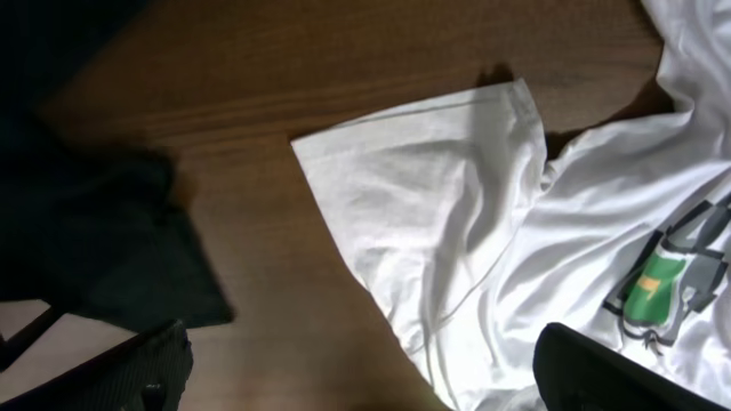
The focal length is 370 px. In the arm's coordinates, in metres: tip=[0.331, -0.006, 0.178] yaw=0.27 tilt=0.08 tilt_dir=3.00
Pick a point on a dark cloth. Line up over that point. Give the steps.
Dark cloth: pixel (103, 255)
Going straight down, the gripper lands at: (383, 152)
Gap right in the image ≈ -0.250 m
Gap up in the image ≈ -0.102 m
Image right, in the arm's axes = (cos(yaw), sin(yaw)) = (cos(0.27), sin(0.27)) = (0.964, 0.267)
Image up, in the arm's axes = (-sin(yaw), cos(yaw)) = (-0.267, 0.964)
Move = gap right × image right + gap up × image up = -0.250 × (0.964, 0.267) + (-0.102) × (-0.267, 0.964) = (-0.214, -0.165) m
New position = tip + move = (0.331, -0.006) + (-0.214, -0.165) = (0.117, -0.171) m
Length of the move = √((-0.214)² + (-0.165)²) = 0.270 m
Lined up already (within 0.02 m)? 0.270 ≥ 0.02, so no
